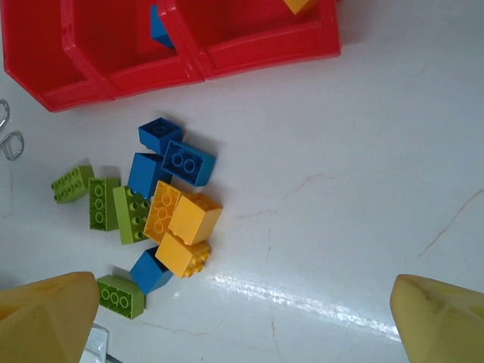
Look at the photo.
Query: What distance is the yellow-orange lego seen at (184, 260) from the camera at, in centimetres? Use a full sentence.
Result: Relative to the camera, the yellow-orange lego seen at (184, 260) sits at a depth of 28.6 cm.
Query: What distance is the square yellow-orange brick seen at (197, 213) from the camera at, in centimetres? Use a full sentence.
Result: Relative to the camera, the square yellow-orange brick seen at (197, 213) sits at a depth of 27.7 cm.
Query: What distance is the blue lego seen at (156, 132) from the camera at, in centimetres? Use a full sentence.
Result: Relative to the camera, the blue lego seen at (156, 132) sits at a depth of 30.3 cm.
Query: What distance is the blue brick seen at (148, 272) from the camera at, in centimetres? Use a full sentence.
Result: Relative to the camera, the blue brick seen at (148, 272) sits at a depth of 30.9 cm.
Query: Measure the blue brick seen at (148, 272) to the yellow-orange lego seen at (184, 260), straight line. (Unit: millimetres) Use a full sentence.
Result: Between the blue brick seen at (148, 272) and the yellow-orange lego seen at (184, 260), the distance is 51 mm.
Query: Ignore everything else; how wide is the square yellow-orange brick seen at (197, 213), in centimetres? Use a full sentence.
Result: The real-world width of the square yellow-orange brick seen at (197, 213) is close to 4.3 cm.
